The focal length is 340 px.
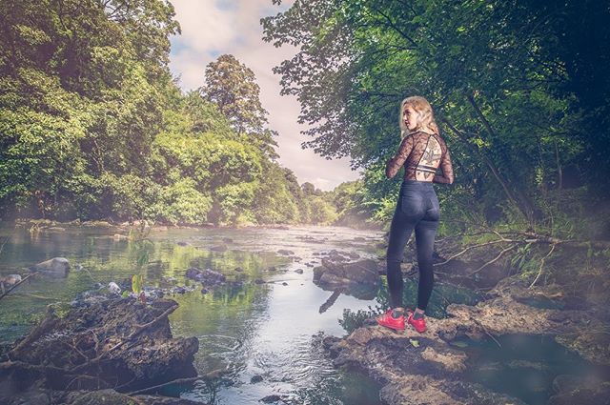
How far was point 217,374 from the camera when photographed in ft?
14.9

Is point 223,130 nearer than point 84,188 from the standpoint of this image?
No

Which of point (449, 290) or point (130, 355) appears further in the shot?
point (449, 290)

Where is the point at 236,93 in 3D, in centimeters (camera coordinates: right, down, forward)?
(-1075, -1714, 5359)

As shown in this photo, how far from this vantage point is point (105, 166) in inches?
1025

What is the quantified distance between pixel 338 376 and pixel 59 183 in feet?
72.8

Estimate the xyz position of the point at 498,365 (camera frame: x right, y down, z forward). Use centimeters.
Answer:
(298, 251, 524)

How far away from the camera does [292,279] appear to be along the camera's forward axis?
12.0 metres

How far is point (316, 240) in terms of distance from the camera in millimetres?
30422

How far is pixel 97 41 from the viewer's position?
21.0 metres

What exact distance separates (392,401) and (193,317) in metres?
4.44

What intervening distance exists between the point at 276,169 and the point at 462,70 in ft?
186

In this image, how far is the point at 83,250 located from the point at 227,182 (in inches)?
1073

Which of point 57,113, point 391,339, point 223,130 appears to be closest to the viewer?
point 391,339

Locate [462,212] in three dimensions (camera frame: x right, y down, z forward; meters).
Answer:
(6.92, 0.42, 14.91)

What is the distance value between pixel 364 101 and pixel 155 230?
24.4 meters

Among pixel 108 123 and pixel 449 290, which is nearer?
pixel 449 290

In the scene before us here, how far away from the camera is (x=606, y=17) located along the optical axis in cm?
640

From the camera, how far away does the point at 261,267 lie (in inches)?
566

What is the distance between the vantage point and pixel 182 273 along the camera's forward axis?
38.1ft

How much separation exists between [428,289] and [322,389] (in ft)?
6.17

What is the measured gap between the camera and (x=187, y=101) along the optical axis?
149 feet

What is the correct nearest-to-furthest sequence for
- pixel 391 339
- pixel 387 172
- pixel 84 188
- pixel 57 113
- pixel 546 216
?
1. pixel 387 172
2. pixel 391 339
3. pixel 546 216
4. pixel 57 113
5. pixel 84 188
